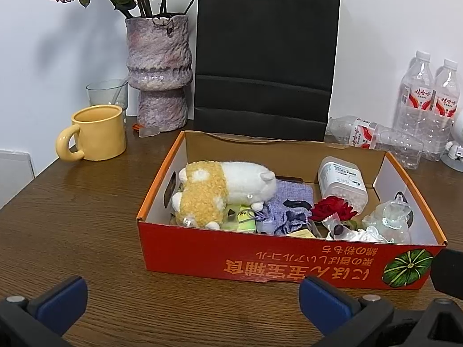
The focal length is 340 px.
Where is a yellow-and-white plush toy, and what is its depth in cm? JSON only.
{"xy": [212, 184], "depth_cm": 39.0}
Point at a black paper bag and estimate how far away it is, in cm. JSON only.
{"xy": [267, 39], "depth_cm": 53.3}
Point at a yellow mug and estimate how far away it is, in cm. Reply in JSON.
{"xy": [98, 127], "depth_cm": 55.2}
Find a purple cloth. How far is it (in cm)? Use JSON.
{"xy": [277, 216], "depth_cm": 39.5}
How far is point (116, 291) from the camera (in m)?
0.337
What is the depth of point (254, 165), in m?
0.408
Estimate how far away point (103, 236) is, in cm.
41.3
